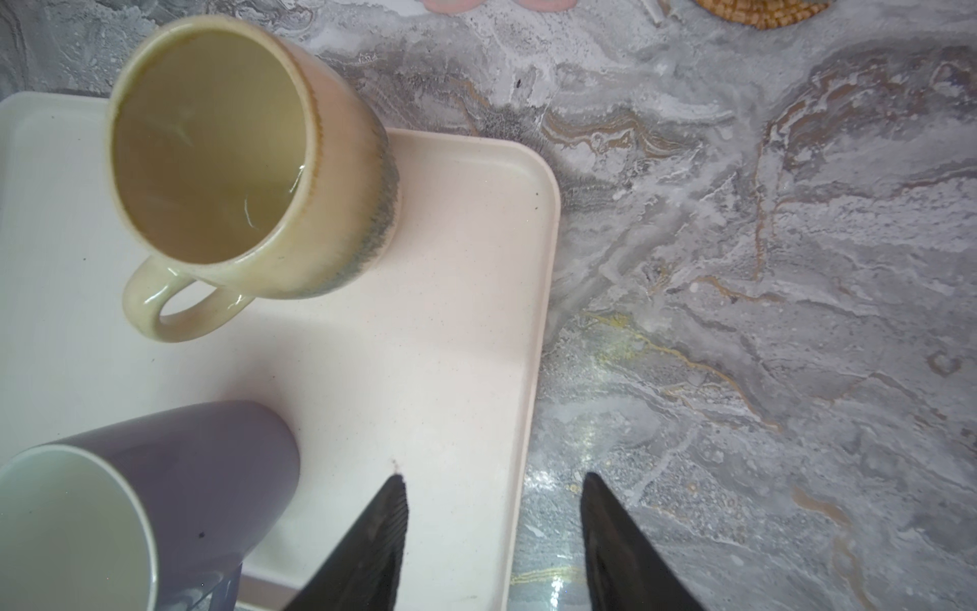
### Based on the hand-eye camera, up or down to aim at the tall dark grey mug located at (137, 507)?
down

### The beige cup located at (252, 168): how do the jaws need to move on all three axes to get there?
4.7 in left, 2.5 in up, 4.9 in forward

### The tall dark grey mug located at (137, 507) is to the right of the end effector, true?
no

